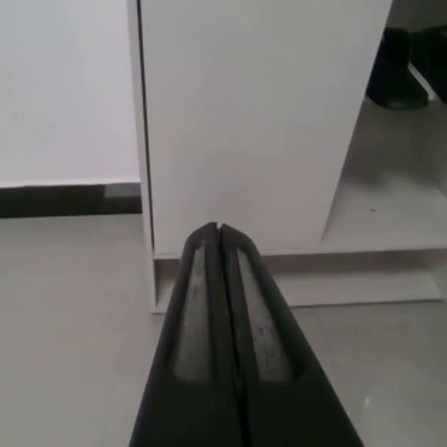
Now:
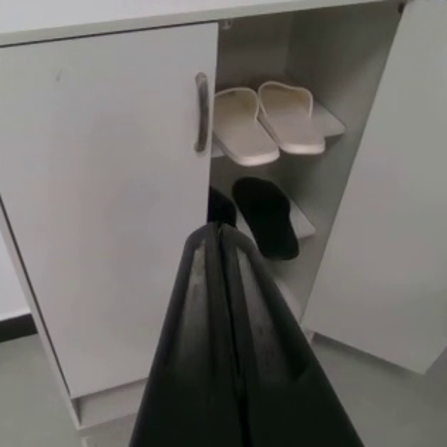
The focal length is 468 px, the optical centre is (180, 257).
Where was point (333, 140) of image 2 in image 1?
out of view
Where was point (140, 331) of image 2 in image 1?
[264, 168]
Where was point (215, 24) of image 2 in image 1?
out of view
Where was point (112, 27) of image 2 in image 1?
out of view
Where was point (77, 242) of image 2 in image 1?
out of view
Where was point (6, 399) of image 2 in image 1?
[80, 270]
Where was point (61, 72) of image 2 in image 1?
out of view
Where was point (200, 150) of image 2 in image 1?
out of view
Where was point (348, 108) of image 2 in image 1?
out of view
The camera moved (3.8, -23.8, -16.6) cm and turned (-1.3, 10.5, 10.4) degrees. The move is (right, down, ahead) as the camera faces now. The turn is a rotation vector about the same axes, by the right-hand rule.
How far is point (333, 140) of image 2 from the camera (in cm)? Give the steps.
Match in image 1: out of view, so can't triangulate
Estimated depth ≈ 68.0 cm
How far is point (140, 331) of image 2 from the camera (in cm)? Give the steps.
Match in image 1: (264, 168)
Lens distortion: small
Corrected for the turn = (264, 168) rotated by (1.3, -10.5, -10.4) degrees = (160, 152)
Disparity in y = 152 - 331 = -179 px
Pixels from centre = 152 - 257 = -105 px
Depth = (focal length × move down - pixels from centre × move ahead) / disparity = (468 × (-23.8) - (-105) × (-16.6)) / (-179) = (-11138.4 - 1743) / (-179) = -12881.4 / (-179) = 72.0 cm
